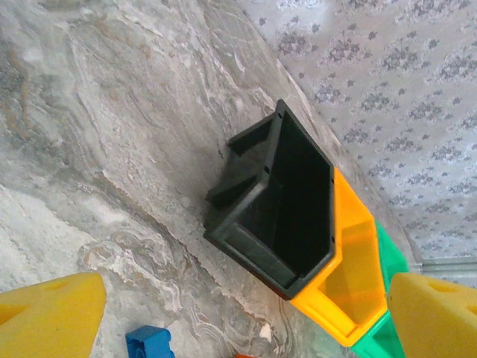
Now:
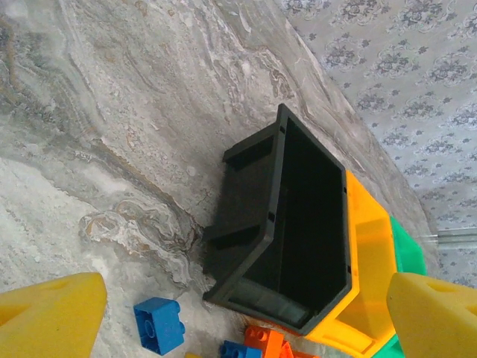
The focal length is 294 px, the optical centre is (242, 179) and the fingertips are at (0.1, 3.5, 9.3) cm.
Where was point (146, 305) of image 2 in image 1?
[138, 333]
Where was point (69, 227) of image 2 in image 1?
[68, 256]
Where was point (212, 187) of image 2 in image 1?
[204, 217]
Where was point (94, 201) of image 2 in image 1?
[93, 230]
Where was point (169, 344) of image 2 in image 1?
out of view
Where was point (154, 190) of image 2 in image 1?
[150, 220]
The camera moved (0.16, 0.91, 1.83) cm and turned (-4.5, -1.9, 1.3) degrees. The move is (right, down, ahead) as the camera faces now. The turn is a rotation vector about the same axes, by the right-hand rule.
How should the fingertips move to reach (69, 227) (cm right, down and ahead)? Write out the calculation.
Same point in image 1: (68, 256)
Lens distortion: small
Without the rotation = (68, 256) rotated by (4.5, 1.9, -1.3) degrees = (85, 234)
Parallax in x = 85 - 69 = 16 px
Pixels from centre = 85 - 242 = -157 px
Depth = (focal length * move right - pixels from centre * move ahead) / parallax = (294 * 0.16 - (-157) * 1.83) / 16 = (47.04 - (-287.31)) / 16 = 334.35 / 16 = 20.9 cm
Right of the camera = (x - centre x) * depth / focal length = (69 - 242) * 20.9 / 294 = -12.3 cm
Down from the camera = (y - centre y) * depth / focal length = (227 - 179) * 20.9 / 294 = 3.4 cm
Offset = (right, down, depth) - fingertips = (-12.3, 3.4, 20.9) - (0.1, 3.5, 9.3) = (-12.4, -0.1, 11.6) cm
If I closed now, would that point be between the fingertips? no
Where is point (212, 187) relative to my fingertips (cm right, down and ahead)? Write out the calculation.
Same point in image 1: (204, 217)
Lens distortion: small
Without the rotation = (204, 217) rotated by (4.5, 1.9, -1.3) degrees = (215, 194)
Parallax in y = 194 - 187 = 7 px, too small to triangulate
Estimated depth: about 29.9 cm
Right of the camera = (x - centre x) * depth / focal length = (212 - 242) * 29.9 / 294 = -3.1 cm
Down from the camera = (y - centre y) * depth / focal length = (187 - 179) * 29.9 / 294 = 0.8 cm
Offset = (right, down, depth) - fingertips = (-3.1, 0.8, 29.9) - (0.1, 3.5, 9.3) = (-3.2, -2.7, 20.6) cm
If I closed now, would that point be between the fingertips? no
